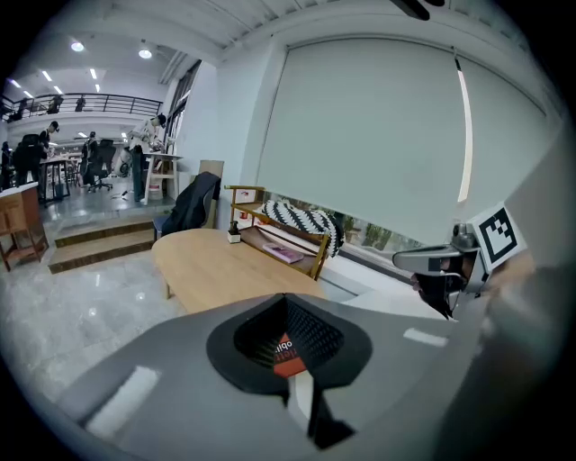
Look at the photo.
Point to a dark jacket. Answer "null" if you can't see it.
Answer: <191, 203>
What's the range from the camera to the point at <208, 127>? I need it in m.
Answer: 1.48
